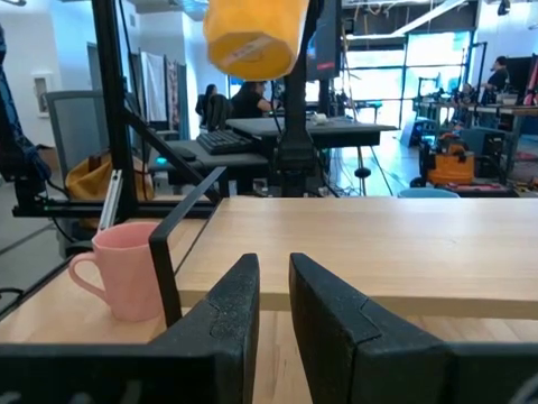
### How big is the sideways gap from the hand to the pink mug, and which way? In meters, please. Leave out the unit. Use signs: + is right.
-0.151

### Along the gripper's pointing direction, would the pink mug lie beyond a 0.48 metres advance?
nope

